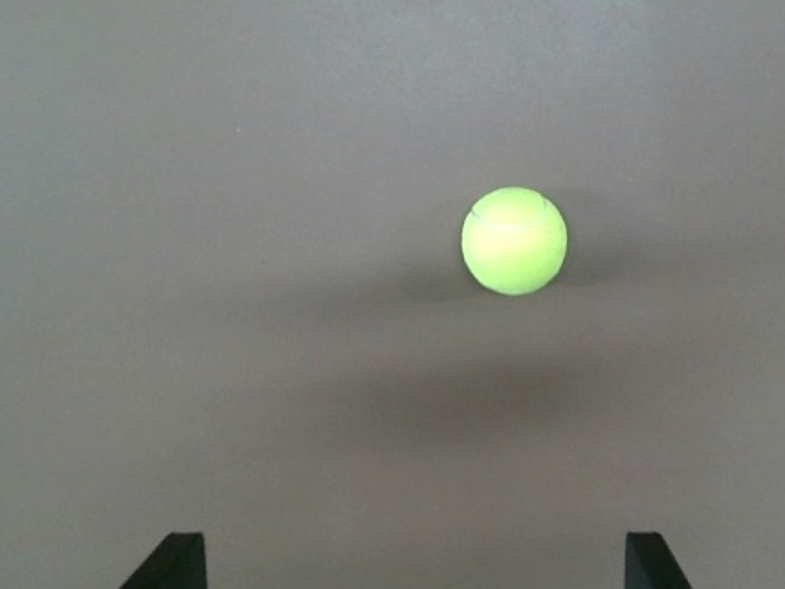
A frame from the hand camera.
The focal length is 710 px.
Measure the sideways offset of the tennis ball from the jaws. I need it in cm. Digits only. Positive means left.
-4.2
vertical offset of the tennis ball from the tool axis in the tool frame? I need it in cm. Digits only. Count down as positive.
-6.5
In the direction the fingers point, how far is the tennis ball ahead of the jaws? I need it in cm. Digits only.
27.5
